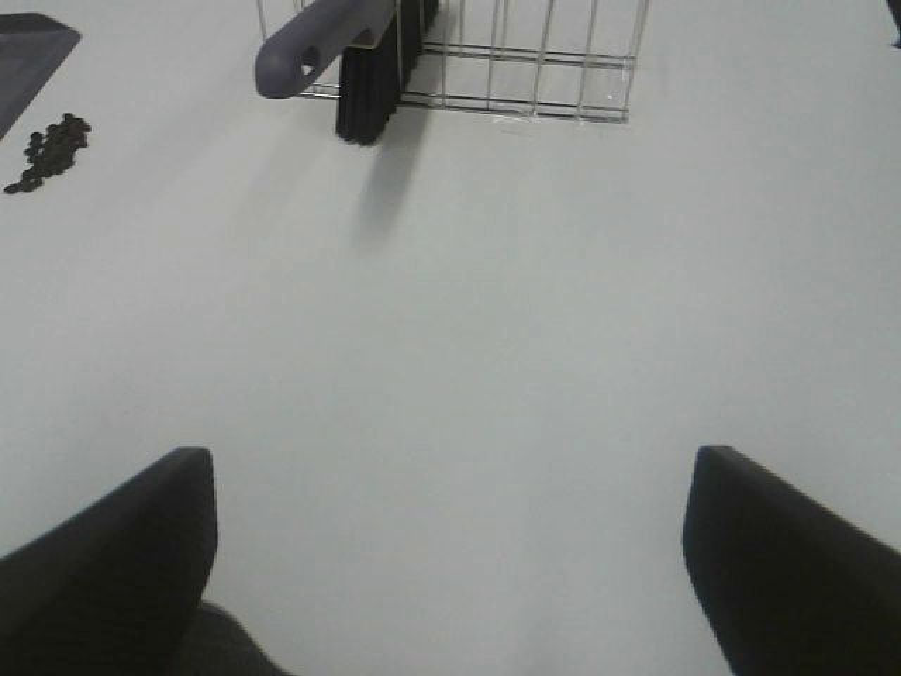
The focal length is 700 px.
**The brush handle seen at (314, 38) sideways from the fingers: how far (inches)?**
left 2.7in

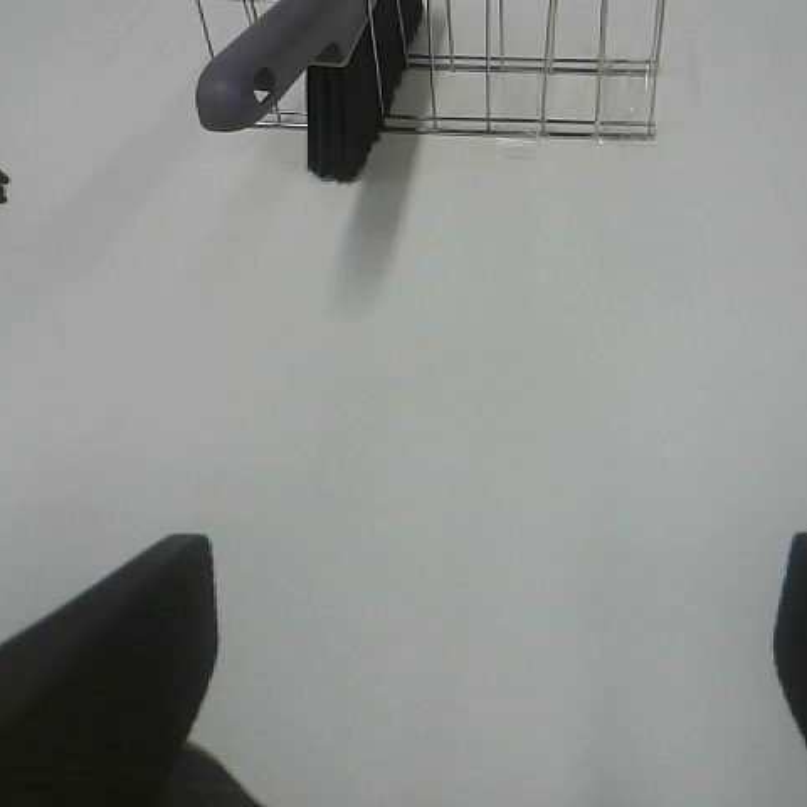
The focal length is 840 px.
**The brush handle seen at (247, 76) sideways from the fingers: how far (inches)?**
left 4.1in

